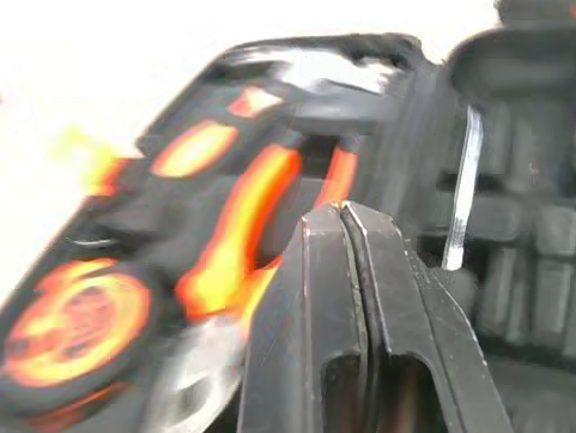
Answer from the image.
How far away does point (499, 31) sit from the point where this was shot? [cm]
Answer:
19 centimeters
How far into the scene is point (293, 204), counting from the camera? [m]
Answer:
0.18 meters
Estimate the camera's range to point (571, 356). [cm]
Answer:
13 centimeters
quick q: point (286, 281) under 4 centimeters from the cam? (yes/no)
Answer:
no
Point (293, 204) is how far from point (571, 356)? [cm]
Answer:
10 centimeters
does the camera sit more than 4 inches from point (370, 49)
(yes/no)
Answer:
yes
